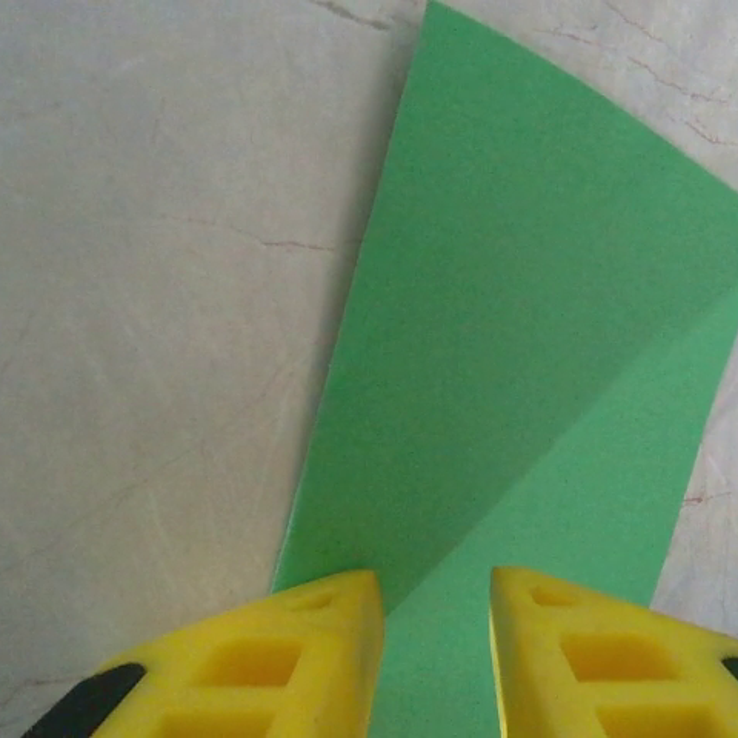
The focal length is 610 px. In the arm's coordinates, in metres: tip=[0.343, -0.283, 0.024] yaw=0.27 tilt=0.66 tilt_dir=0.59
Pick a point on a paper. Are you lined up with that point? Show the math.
Paper: at (557, 275)
Spot straight below the gripper: (409, 583)
Error right in the image ≈ 0.028 m
Error up in the image ≈ 0.047 m
Image right, in the arm's axes = (cos(yaw), sin(yaw)) = (cos(0.27), sin(0.27)) = (0.964, 0.267)
Image up, in the arm's axes = (-sin(yaw), cos(yaw)) = (-0.267, 0.964)
Move = error right × image right + error up × image up = 0.028 × (0.964, 0.267) + 0.047 × (-0.267, 0.964) = (0.014, 0.053) m
Target = tip + move = (0.343, -0.283) + (0.014, 0.053) = (0.357, -0.230) m
Distance to move = √(0.014² + 0.053²) = 0.055 m
Lined up (within 0.02 m)? 0.055 ≥ 0.02, so no
